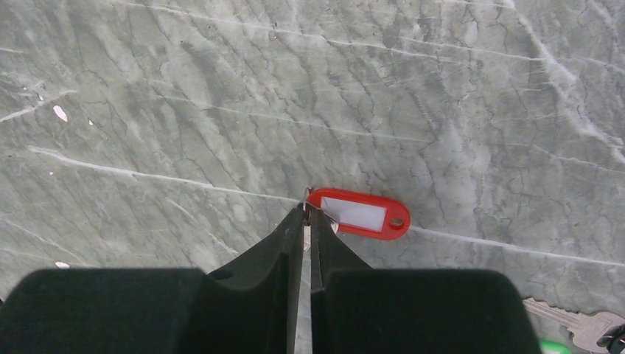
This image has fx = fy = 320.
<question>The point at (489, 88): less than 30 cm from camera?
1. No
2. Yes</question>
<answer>2. Yes</answer>
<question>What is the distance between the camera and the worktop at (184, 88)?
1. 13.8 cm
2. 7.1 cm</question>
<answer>1. 13.8 cm</answer>
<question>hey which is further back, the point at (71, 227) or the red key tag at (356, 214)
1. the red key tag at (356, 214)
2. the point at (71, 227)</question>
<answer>2. the point at (71, 227)</answer>
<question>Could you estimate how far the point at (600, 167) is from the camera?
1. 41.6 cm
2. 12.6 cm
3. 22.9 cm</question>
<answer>2. 12.6 cm</answer>
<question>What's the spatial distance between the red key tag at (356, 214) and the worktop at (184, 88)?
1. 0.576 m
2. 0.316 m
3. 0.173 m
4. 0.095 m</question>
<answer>4. 0.095 m</answer>
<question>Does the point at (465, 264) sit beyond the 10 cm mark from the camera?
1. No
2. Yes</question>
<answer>2. Yes</answer>
